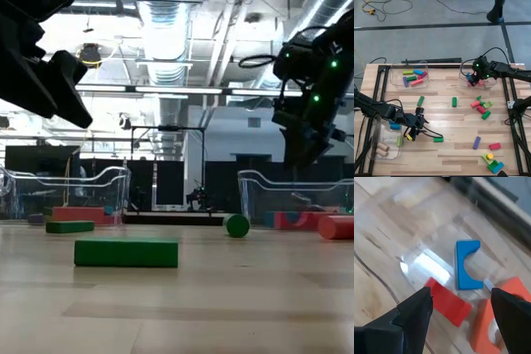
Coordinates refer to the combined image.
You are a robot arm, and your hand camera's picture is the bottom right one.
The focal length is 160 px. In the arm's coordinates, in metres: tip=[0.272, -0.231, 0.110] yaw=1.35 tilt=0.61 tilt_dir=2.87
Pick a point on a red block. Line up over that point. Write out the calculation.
Red block: pixel (447, 302)
Going straight down, the gripper lands at: (453, 299)
Error right in the picture ≈ -0.007 m
Error up in the picture ≈ -0.004 m
Picture right, in the arm's axes = (cos(yaw), sin(yaw)) = (cos(1.35), sin(1.35)) = (0.219, 0.976)
Picture up, in the arm's axes = (-sin(yaw), cos(yaw)) = (-0.976, 0.219)
Move = error right × picture right + error up × picture up = -0.007 × (0.219, 0.976) + (-0.004) × (-0.976, 0.219) = (0.002, -0.008) m
Goal = tip + move = (0.272, -0.231) + (0.002, -0.008) = (0.274, -0.239) m
Distance to move = √(0.002² + (-0.008)²) = 0.008 m
Lined up already (within 0.02 m)? 0.008 < 0.02, so yes
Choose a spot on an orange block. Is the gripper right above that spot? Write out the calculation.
Orange block: pixel (484, 324)
Going straight down, the gripper lands at: (453, 299)
Error right in the picture ≈ 0.034 m
Error up in the picture ≈ -0.028 m
Picture right, in the arm's axes = (cos(yaw), sin(yaw)) = (cos(1.35), sin(1.35)) = (0.219, 0.976)
Picture up, in the arm's axes = (-sin(yaw), cos(yaw)) = (-0.976, 0.219)
Move = error right × picture right + error up × picture up = 0.034 × (0.219, 0.976) + (-0.028) × (-0.976, 0.219) = (0.035, 0.027) m
Goal = tip + move = (0.272, -0.231) + (0.035, 0.027) = (0.307, -0.204) m
Distance to move = √(0.035² + 0.027²) = 0.044 m
Lined up (within 0.02 m)? 0.044 ≥ 0.02, so no
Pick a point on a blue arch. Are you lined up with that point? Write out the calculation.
Blue arch: pixel (461, 270)
Going straight down, the gripper lands at: (453, 299)
Error right in the picture ≈ 0.010 m
Error up in the picture ≈ 0.034 m
Picture right, in the arm's axes = (cos(yaw), sin(yaw)) = (cos(1.35), sin(1.35)) = (0.219, 0.976)
Picture up, in the arm's axes = (-sin(yaw), cos(yaw)) = (-0.976, 0.219)
Move = error right × picture right + error up × picture up = 0.010 × (0.219, 0.976) + 0.034 × (-0.976, 0.219) = (-0.031, 0.017) m
Goal = tip + move = (0.272, -0.231) + (-0.031, 0.017) = (0.241, -0.214) m
Distance to move = √((-0.031)² + 0.017²) = 0.035 m
Lined up (within 0.02 m)? 0.035 ≥ 0.02, so no
